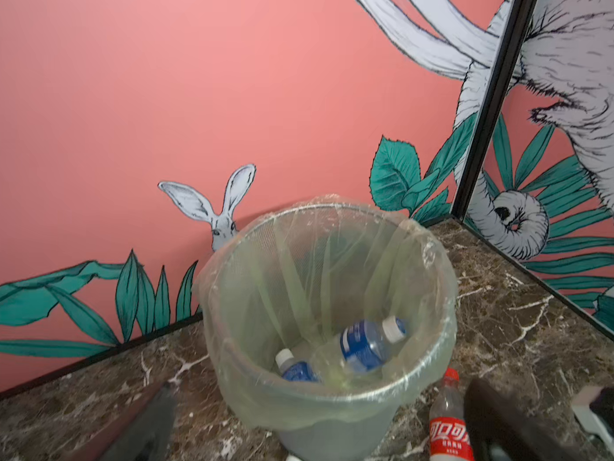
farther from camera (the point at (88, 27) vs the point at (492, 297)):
The point at (492, 297).
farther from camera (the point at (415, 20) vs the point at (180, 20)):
The point at (415, 20).
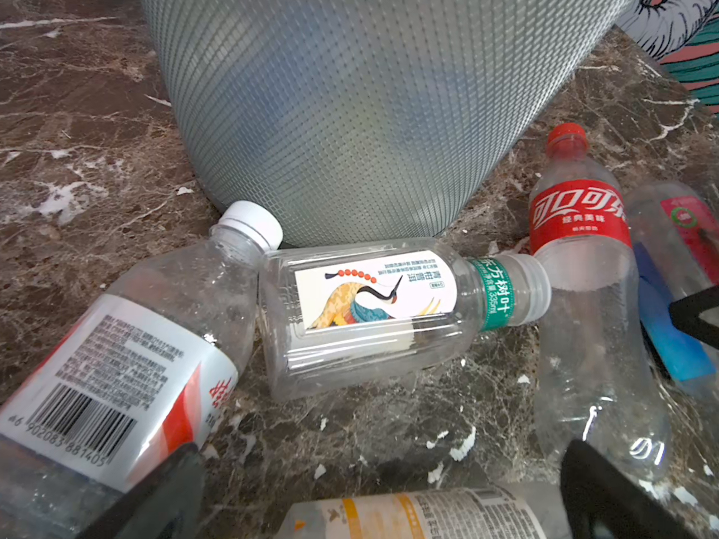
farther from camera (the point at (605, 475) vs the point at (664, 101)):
The point at (664, 101).
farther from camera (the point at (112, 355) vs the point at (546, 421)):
The point at (546, 421).
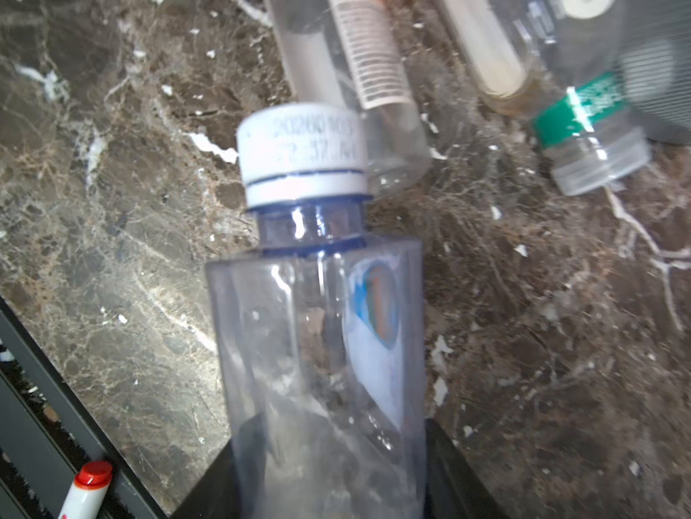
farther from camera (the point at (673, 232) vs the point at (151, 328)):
The point at (673, 232).
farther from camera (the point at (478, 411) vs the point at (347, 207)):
The point at (478, 411).
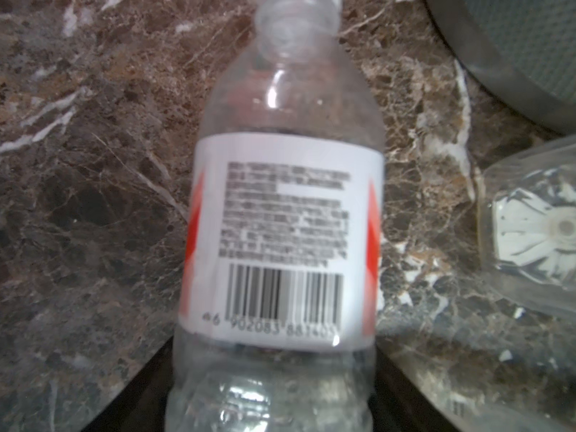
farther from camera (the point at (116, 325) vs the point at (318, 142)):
The point at (116, 325).
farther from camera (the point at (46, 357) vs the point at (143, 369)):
The point at (46, 357).
